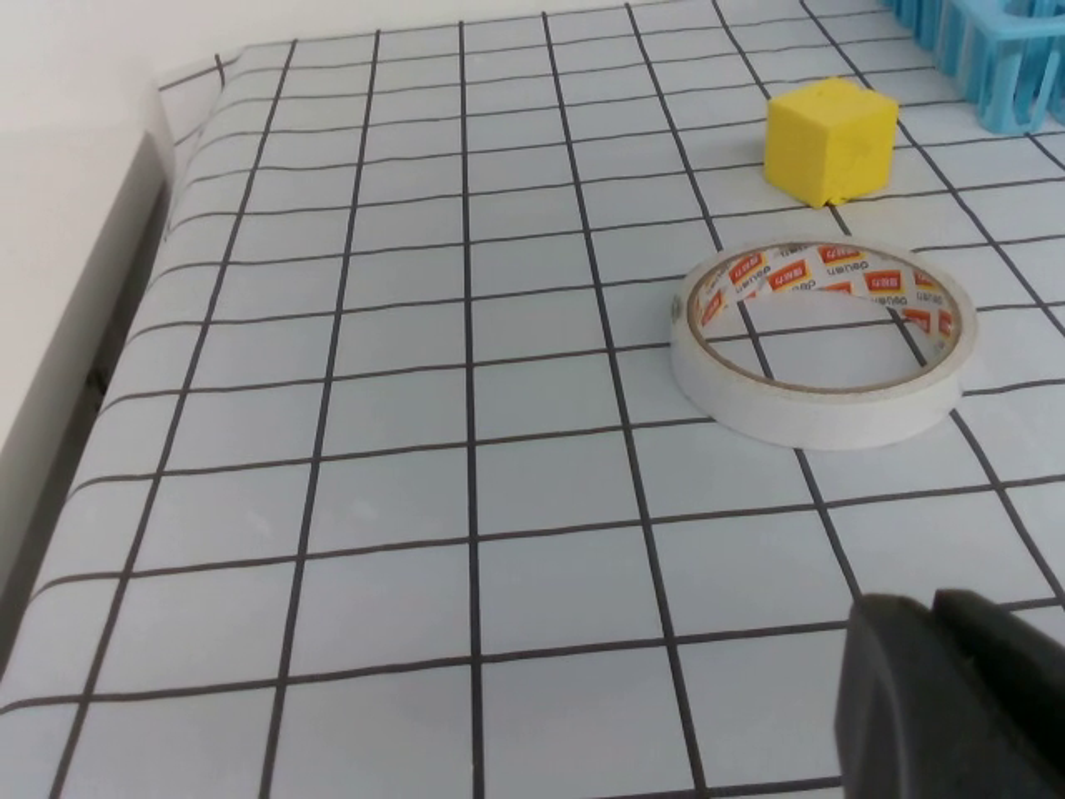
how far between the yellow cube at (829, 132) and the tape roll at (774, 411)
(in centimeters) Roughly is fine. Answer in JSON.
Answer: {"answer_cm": 14}
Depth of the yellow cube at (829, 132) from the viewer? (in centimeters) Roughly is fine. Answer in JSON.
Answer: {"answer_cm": 39}
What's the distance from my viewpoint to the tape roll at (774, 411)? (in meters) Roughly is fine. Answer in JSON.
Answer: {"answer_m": 0.30}
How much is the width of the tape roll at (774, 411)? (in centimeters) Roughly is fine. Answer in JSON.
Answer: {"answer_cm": 9}
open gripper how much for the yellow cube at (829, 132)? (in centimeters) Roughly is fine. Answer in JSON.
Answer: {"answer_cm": 5}
